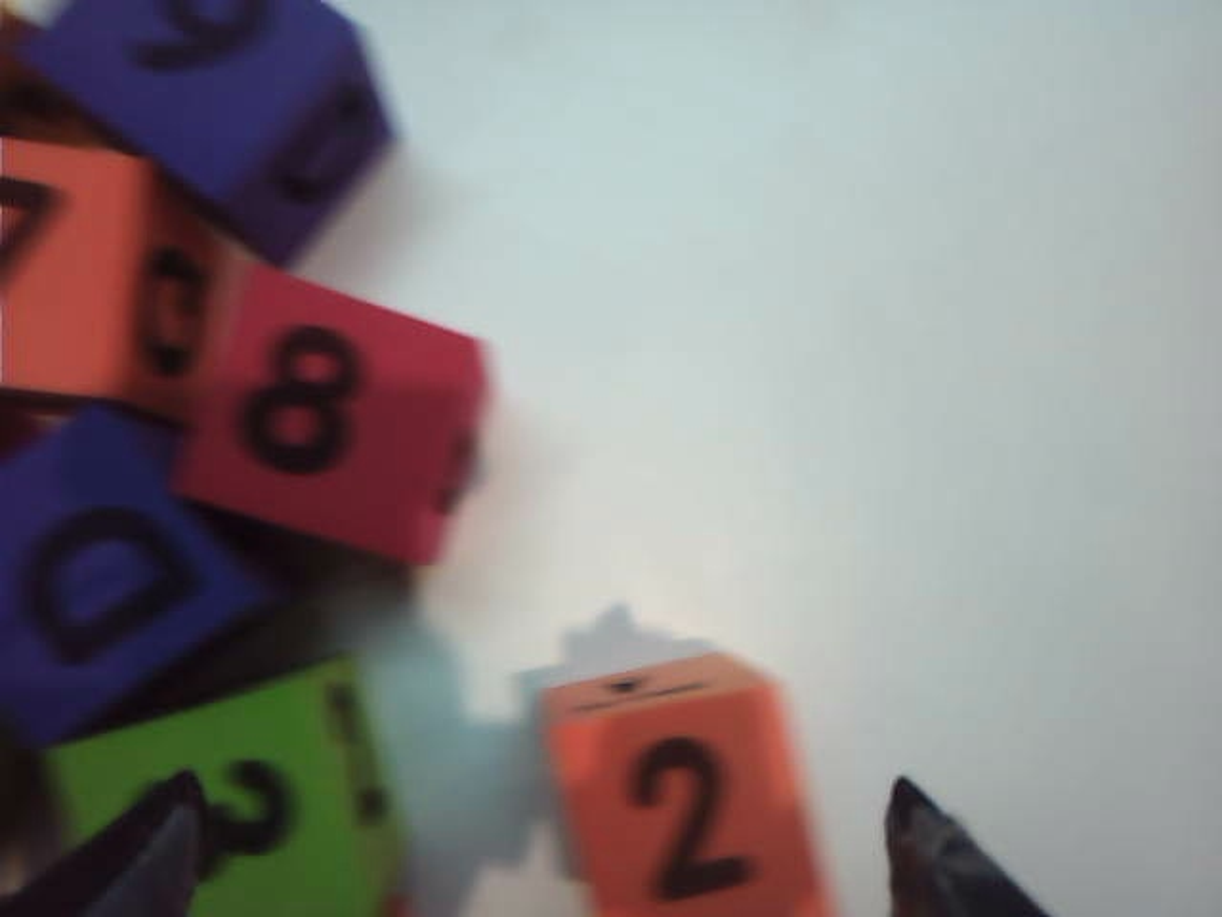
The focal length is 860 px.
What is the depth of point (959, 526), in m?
0.241
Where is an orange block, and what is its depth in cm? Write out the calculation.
Position in the image: (673, 755)
Endpoints: (572, 833), (797, 774)
Size in the image = sqrt((797 - 572)^2 + (833 - 774)^2) = 233 px
True size: about 4.6 cm
Distance = focal length * true size / size in the image = 860 * 4.6 / 233 = 17.0 cm
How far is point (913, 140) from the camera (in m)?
0.250
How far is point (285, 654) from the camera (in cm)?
21.6
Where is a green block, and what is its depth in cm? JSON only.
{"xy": [281, 755], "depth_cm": 16.7}
